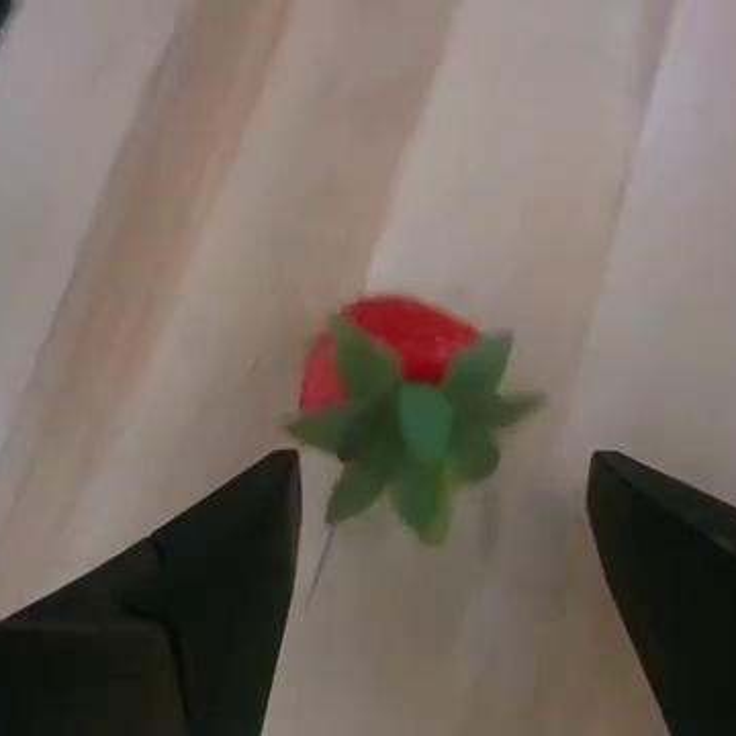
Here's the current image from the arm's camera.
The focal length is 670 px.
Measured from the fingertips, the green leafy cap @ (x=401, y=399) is 0.019m away.
